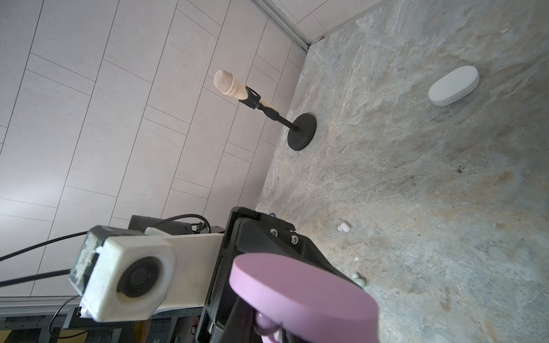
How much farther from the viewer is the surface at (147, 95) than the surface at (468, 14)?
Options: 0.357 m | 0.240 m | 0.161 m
0.240 m
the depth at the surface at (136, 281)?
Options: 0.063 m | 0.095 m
0.095 m
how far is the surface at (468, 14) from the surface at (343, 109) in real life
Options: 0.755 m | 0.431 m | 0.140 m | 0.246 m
0.246 m
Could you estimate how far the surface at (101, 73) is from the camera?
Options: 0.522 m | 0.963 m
0.522 m
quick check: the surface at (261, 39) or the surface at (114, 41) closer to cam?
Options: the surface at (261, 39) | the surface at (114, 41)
the surface at (114, 41)
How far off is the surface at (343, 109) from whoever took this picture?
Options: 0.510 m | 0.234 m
0.510 m
